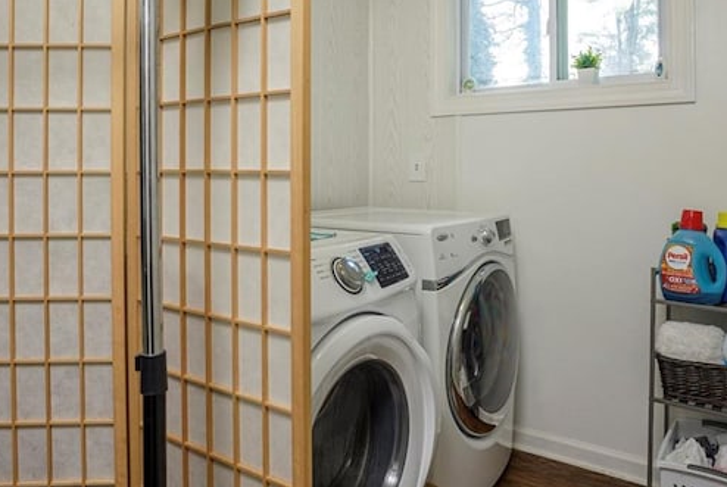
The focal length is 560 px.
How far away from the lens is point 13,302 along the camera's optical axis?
118 centimetres

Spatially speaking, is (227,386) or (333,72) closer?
(227,386)

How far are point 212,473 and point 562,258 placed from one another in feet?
5.40

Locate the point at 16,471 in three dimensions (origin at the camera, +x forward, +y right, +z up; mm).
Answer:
(1206, -733, -483)

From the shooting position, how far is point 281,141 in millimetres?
1011

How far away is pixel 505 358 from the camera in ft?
6.97

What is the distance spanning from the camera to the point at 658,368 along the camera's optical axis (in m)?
1.92

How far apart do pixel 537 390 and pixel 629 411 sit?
36 cm

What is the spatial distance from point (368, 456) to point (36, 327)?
0.86m

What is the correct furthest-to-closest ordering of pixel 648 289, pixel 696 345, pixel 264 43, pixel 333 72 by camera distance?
1. pixel 333 72
2. pixel 648 289
3. pixel 696 345
4. pixel 264 43

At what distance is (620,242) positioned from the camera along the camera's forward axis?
7.04 ft

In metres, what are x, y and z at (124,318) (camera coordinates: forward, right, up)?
(1.17, -0.49, -0.16)

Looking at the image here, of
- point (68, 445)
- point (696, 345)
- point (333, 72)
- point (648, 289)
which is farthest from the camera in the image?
point (333, 72)

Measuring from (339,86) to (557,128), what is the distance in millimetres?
1006

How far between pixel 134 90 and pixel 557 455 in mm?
2117

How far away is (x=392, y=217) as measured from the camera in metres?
2.10

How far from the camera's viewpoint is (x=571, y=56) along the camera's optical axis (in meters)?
2.33

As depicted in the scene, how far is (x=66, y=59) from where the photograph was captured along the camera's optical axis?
1155 millimetres

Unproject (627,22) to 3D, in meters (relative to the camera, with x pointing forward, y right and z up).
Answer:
(2.19, 1.06, 0.88)

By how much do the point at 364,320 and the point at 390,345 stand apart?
111 millimetres

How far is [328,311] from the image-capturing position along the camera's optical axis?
1.23m

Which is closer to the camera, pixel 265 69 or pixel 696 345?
pixel 265 69

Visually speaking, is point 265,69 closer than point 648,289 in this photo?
Yes
